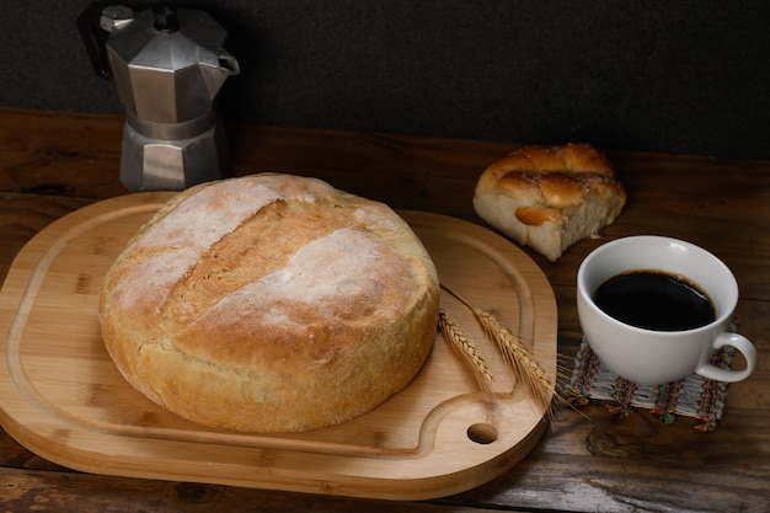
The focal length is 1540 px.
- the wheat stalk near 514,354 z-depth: 96.6 centimetres
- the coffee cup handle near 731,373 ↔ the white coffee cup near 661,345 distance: 5.8 centimetres
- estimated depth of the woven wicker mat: 97.0 centimetres
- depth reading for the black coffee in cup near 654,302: 96.2 centimetres
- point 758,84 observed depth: 116.3 centimetres
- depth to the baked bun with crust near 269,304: 91.9 centimetres
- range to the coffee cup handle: 94.9 centimetres
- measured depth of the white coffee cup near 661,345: 92.2 centimetres
